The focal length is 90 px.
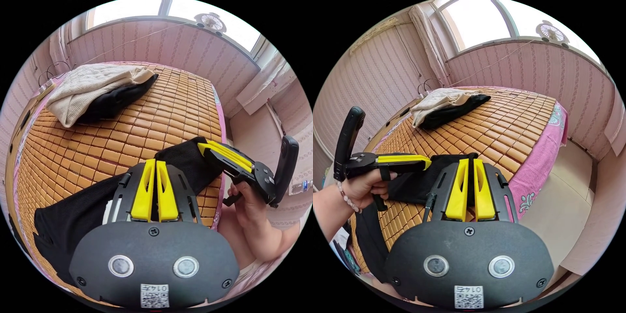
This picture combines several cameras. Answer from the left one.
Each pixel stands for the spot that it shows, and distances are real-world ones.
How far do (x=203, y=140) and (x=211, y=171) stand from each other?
0.077 metres

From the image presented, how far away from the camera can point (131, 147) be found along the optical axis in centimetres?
19.9

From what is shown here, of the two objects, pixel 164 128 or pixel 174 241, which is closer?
pixel 174 241

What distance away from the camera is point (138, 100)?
23.9 cm

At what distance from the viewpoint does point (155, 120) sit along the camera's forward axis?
0.743 ft

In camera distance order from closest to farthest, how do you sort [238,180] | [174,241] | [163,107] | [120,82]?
[174,241] < [238,180] < [120,82] < [163,107]

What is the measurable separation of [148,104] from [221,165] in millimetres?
244

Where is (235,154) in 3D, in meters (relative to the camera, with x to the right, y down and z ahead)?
(0.169, -0.012, 0.159)

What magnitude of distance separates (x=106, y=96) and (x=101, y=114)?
0.053 m

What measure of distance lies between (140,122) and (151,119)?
1.11 inches

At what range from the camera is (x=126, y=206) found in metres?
0.064

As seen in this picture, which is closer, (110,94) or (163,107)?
(110,94)

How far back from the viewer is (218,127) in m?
0.258

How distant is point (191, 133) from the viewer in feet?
0.758

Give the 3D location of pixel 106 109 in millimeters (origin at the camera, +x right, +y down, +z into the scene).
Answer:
(-126, -121, 182)

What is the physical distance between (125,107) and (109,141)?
0.365 ft

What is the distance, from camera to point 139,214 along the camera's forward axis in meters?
0.060

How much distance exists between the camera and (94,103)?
0.163m

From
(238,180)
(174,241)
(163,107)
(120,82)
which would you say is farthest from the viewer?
(163,107)

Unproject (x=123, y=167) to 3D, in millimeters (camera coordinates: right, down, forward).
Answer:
(-74, 17, 186)

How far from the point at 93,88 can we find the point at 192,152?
296mm

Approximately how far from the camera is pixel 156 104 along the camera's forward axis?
9.53 inches
